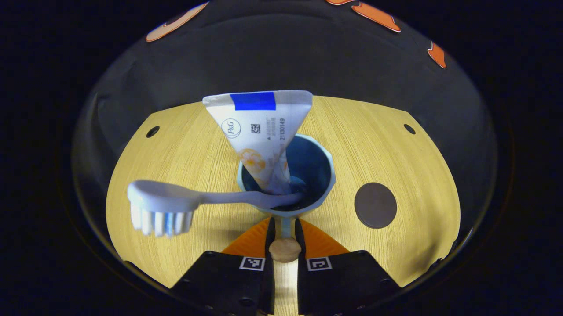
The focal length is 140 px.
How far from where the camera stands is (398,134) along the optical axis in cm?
36.1

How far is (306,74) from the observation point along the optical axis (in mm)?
378

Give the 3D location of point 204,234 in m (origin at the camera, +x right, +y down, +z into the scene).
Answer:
(-0.127, 0.141, 0.180)

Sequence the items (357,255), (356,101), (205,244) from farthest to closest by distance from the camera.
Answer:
(356,101) > (205,244) > (357,255)

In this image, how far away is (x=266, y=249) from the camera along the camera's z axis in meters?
0.080

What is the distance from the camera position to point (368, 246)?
0.551 feet

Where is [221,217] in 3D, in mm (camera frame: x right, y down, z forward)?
(-100, 109, 202)

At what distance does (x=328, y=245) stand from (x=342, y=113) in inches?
17.45

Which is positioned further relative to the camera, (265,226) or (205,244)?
(205,244)

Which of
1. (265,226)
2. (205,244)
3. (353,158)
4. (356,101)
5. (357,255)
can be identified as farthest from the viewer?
(356,101)

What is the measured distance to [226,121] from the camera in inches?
2.81

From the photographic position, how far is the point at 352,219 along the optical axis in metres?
0.207

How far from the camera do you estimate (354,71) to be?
32.4 cm

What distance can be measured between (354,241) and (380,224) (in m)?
0.064

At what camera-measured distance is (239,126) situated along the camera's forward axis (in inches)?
2.86

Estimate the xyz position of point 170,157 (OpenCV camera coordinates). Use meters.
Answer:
(-0.304, -0.010, 0.301)

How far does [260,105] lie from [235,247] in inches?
4.16

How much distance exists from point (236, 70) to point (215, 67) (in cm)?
8.0

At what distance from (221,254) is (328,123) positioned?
1.318 ft

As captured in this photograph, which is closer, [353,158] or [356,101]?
[353,158]

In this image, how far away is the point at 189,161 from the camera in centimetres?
29.2

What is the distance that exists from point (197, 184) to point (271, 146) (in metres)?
0.247

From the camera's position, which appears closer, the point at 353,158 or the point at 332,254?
the point at 332,254
